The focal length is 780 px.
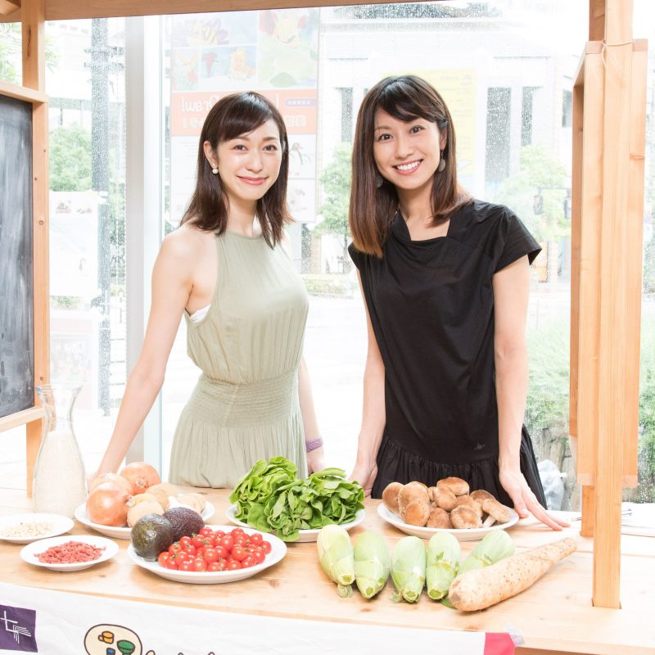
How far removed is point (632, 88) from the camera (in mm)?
1195

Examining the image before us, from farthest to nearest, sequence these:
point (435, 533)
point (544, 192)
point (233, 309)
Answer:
point (544, 192) > point (233, 309) > point (435, 533)

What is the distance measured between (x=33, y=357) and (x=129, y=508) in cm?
94

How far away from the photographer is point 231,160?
209cm

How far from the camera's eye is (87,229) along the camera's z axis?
323cm

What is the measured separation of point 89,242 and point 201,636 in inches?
92.3

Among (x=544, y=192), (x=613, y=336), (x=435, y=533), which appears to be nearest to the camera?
(x=613, y=336)

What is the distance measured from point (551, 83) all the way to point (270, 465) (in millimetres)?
1976

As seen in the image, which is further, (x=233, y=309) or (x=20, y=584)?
(x=233, y=309)

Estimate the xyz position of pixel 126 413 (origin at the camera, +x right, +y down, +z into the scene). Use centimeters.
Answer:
(-50, 21, 192)

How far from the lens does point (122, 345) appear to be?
325cm

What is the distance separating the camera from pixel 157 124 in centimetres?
312

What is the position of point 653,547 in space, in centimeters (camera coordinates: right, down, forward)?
(65, 44, 154)

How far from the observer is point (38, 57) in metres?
2.23

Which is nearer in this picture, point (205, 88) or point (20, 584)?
point (20, 584)

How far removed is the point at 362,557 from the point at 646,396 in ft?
6.09

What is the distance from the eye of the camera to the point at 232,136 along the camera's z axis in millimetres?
2080

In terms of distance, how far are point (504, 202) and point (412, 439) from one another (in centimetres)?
125

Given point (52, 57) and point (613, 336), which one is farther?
point (52, 57)

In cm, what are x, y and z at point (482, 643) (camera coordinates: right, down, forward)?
(22, 45, 111)

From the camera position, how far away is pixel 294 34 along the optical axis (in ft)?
9.78

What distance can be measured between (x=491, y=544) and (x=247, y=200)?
4.21ft

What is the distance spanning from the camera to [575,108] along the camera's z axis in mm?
1566
